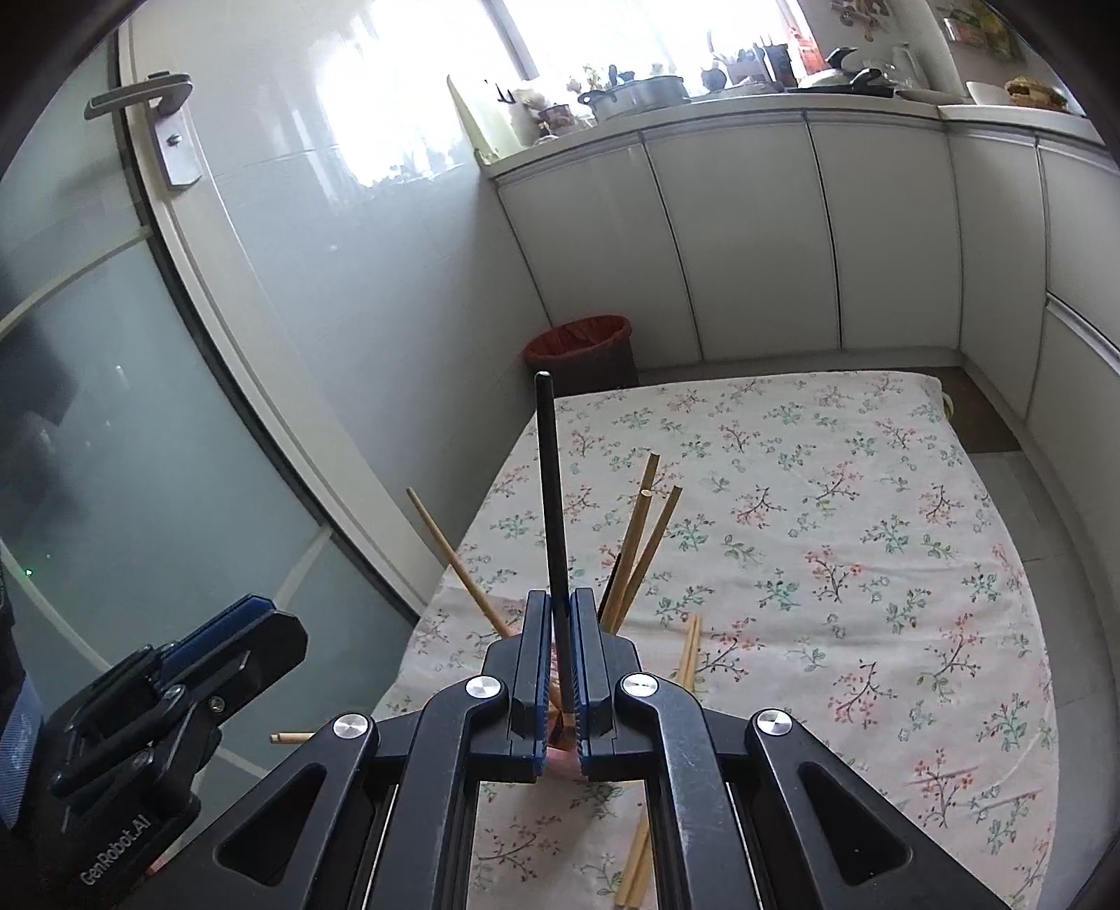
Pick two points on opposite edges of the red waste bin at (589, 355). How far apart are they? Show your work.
Actual span ≈ 24.2 cm
Edge pixels: (526, 363), (631, 349)
Span in pixels = √((631 - 526)² + (363 - 349)²) = 106 px
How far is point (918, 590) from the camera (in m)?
0.263
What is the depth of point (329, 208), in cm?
47.7
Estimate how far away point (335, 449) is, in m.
0.401
